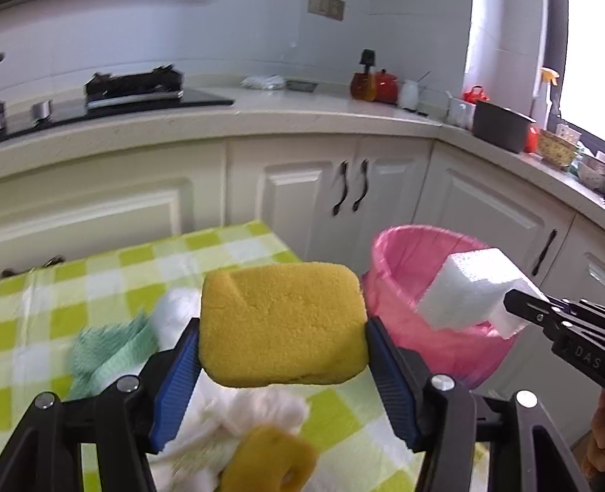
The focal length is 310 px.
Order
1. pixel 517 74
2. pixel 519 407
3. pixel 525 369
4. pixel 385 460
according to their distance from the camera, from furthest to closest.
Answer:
pixel 517 74 → pixel 525 369 → pixel 385 460 → pixel 519 407

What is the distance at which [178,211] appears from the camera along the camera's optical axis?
1.604 feet

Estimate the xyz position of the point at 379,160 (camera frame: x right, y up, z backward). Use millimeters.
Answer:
(188, 205, -706)

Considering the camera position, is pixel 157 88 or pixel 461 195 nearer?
pixel 157 88

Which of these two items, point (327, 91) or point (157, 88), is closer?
point (157, 88)

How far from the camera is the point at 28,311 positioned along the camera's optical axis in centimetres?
28.2

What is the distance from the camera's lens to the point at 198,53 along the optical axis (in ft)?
2.67

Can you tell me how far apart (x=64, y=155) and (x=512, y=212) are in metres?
0.91

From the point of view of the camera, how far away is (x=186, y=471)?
16.6 centimetres

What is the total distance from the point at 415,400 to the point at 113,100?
64.3 centimetres

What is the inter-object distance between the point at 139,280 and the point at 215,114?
261 millimetres

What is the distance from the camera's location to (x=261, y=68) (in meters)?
0.96

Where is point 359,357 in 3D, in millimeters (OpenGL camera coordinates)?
(21, -40, -104)

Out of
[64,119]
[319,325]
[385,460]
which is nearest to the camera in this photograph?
[319,325]

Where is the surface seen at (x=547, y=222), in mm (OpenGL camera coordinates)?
(582, 55, -555)

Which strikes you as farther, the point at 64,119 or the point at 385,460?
the point at 64,119

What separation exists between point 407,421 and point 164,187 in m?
0.48

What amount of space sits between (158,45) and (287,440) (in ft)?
3.38

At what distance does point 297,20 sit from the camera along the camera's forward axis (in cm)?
92.1

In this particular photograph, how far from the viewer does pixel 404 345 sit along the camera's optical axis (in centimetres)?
32.5

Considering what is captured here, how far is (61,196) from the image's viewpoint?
0.35m

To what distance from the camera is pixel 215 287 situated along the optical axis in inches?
4.43

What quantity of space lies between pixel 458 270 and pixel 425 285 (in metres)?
0.36
